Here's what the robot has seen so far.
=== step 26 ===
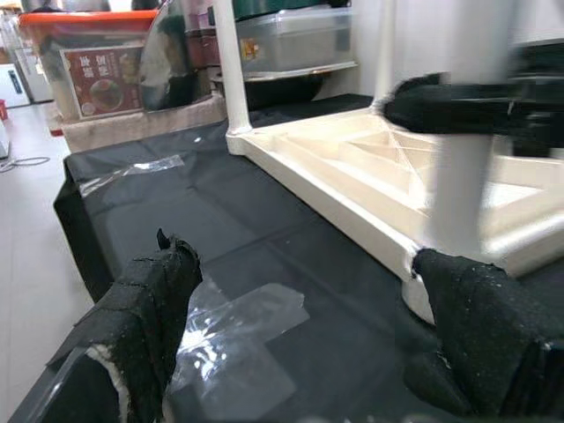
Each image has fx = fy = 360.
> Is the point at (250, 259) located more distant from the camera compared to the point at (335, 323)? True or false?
True
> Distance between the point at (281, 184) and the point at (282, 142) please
~10.9 cm
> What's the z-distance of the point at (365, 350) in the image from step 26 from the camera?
Roughly 24.0 cm from the viewpoint.
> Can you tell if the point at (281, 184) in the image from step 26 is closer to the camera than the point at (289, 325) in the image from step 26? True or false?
False
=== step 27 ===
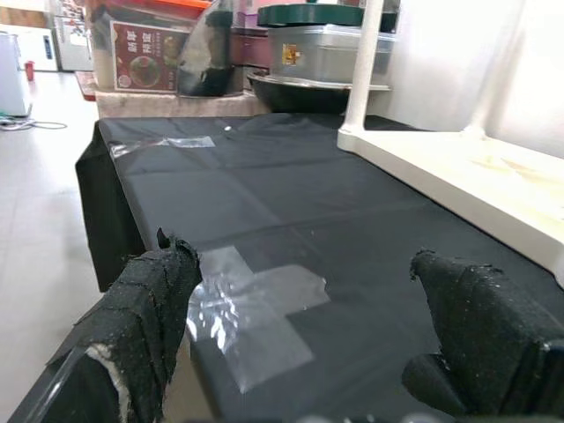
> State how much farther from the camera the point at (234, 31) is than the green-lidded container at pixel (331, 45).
29.2 cm more distance.
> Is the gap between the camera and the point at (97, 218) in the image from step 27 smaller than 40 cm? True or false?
False
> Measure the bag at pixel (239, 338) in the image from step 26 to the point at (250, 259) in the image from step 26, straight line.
roughly 9.8 cm
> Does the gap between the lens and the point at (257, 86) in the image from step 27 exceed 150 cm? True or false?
False
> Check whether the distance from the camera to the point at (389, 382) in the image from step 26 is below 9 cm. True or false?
False
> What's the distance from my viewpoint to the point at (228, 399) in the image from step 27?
Approximately 19.9 cm.
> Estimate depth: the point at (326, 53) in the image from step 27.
89.5 cm.
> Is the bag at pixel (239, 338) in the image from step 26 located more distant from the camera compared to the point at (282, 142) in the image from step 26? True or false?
False
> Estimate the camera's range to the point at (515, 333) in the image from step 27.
Approximately 6.7 cm.
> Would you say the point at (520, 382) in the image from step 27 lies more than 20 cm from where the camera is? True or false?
False
